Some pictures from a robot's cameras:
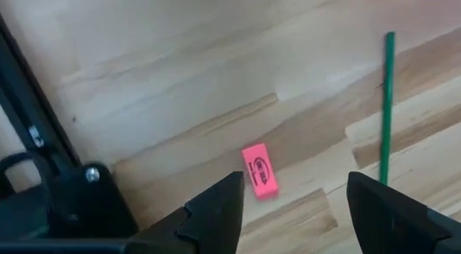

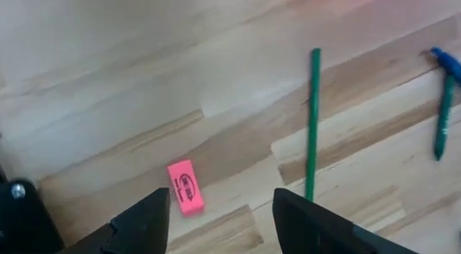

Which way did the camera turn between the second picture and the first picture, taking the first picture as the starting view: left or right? right
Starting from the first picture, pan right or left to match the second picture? right
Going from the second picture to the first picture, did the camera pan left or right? left
